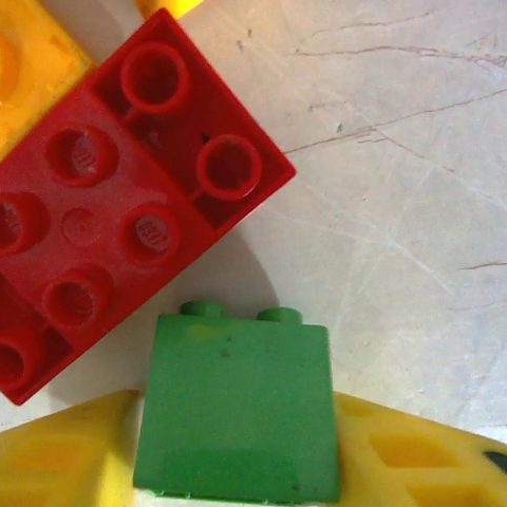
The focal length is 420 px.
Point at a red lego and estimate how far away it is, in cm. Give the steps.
Location: (138, 171)
Edge pixels: (22, 140), (153, 294)
Apparent span = √((153 − 22)² + (294 − 140)²) = 202 px
Real span ≈ 3.1 cm
Distance from the camera = focal length × real span ÷ apparent span = 420 × 3.1 ÷ 202 = 6.4 cm
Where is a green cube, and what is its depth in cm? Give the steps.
Location: (240, 428)
Edge pixels: (146, 396), (333, 410)
Apparent span = √((333 − 146)² + (410 − 396)²) = 188 px
Real span ≈ 3.1 cm
Distance from the camera = focal length × real span ÷ apparent span = 420 × 3.1 ÷ 188 = 6.9 cm
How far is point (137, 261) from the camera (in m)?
0.063
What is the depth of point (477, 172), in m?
0.082
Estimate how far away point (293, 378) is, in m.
0.070
